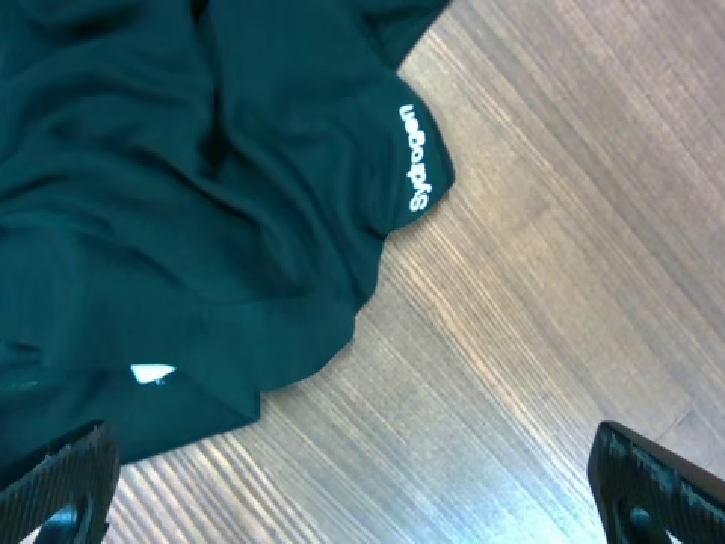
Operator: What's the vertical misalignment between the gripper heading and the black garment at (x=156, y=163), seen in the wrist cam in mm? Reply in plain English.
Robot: Seen from the wrist camera, the black garment sits off the gripper axis vertically, at 23 mm up.
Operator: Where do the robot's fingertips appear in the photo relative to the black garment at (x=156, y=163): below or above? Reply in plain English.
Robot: The robot's fingertips appear below the black garment at (x=156, y=163) in the photo.
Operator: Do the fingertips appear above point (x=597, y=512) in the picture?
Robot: Yes.
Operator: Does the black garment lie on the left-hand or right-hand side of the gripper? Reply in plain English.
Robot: For alignment with the black garment, the direction of travel is left.
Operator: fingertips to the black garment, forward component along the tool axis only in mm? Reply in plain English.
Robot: The black garment lies ahead of the gripper tips, along the gripper axis, by 134 mm.
